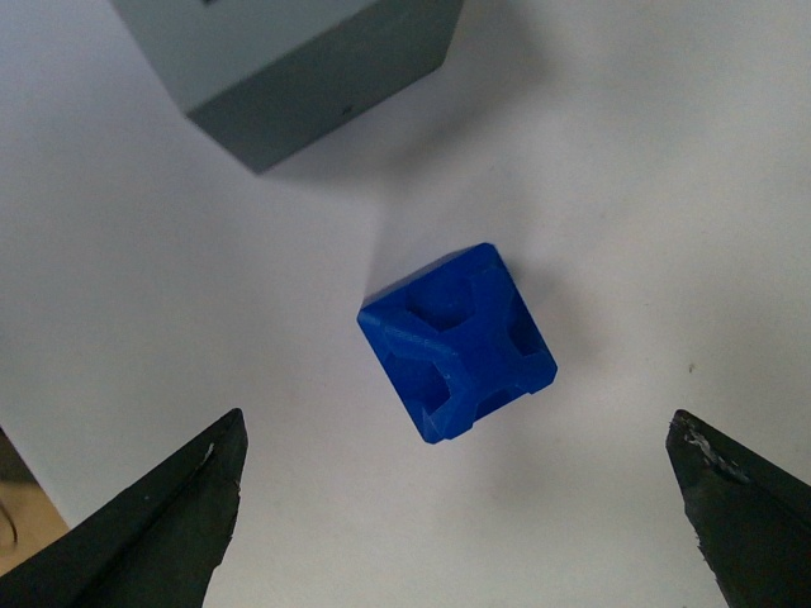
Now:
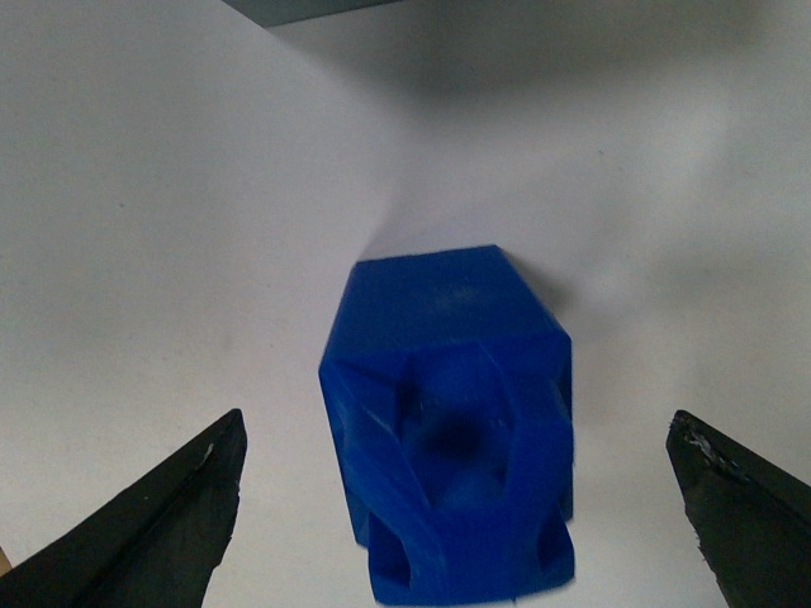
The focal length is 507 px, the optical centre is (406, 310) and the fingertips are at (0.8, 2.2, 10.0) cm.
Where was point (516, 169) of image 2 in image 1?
[444, 197]
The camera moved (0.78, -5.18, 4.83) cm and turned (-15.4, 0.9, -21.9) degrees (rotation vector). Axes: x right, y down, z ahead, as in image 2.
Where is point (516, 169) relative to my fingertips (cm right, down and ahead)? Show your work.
Match in image 1: (444, 197)
Lens distortion: small
Without the rotation = (444, 197) rotated by (15.4, -0.9, 21.9) degrees = (510, 69)
Parallax in y = 69 − 169 = -100 px
Pixels from centre = 69 − 310 = -241 px
Depth = (focal length × move down − pixels from centre × move ahead) / parallax = (507 × (-5.18) − (-241) × 4.83) / (-100) = (-2626.26 − (-1164.03)) / (-100) = -1462.23 / (-100) = 14.6 cm
Right of the camera = (x − centre x) × depth / focal length = (516 − 406) × 14.6 / 507 = 3.2 cm
Down from the camera = (y − centre y) × depth / focal length = (169 − 310) × 14.6 / 507 = -4.1 cm
From the fingertips = (right, down, depth) − fingertips = (3.2, -4.1, 14.6) − (0.8, 2.2, 10.0) = (2.4, -6.3, 4.6) cm
Would closing now pinch that exact spot? no
